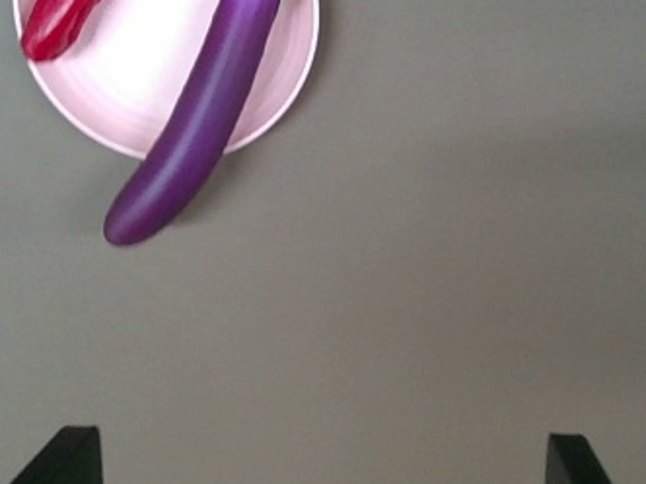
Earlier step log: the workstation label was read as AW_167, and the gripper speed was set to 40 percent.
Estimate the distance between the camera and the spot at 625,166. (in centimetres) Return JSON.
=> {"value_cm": 52.5}
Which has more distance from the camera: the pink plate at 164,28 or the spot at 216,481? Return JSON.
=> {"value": "spot at 216,481"}
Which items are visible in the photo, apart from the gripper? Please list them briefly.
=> A pink plate, a long purple eggplant-like object, a shiny red object, and a grey surface.
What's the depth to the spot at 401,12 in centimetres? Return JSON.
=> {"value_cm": 49.9}
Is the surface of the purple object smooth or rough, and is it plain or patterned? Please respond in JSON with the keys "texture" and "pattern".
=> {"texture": "smooth", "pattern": "plain"}
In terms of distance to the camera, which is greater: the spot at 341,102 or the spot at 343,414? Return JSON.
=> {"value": "spot at 343,414"}
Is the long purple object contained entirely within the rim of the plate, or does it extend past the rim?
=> The long purple object extends past the rim of the plate.
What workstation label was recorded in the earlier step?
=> The workstation label recorded in the earlier step was AW_167.
